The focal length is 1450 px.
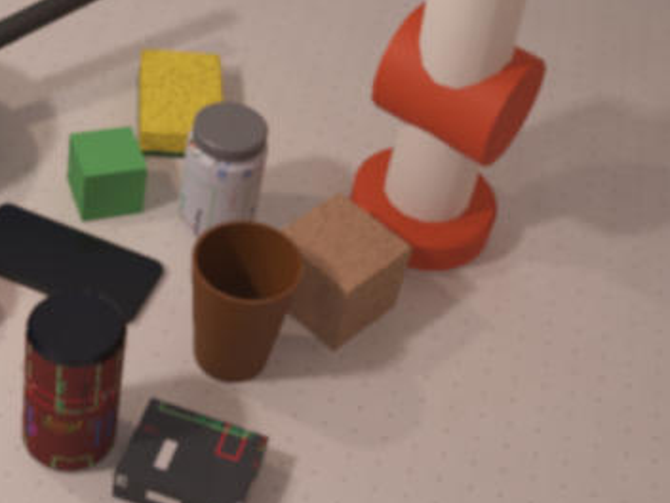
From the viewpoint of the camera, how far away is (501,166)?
131.4 centimetres

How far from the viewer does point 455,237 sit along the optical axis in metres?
1.190

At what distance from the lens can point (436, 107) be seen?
110.1cm

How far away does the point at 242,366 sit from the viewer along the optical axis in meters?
1.074

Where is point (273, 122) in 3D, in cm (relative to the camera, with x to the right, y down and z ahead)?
(-5.6, -11.6, 130.3)

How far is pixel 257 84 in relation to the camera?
133.6 centimetres

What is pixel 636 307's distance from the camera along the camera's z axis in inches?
47.99

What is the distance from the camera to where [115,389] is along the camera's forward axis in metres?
0.972

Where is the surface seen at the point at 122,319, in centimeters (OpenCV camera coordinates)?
(-14.0, 4.5, 95.8)

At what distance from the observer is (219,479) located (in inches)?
39.16

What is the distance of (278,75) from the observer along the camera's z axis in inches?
53.19
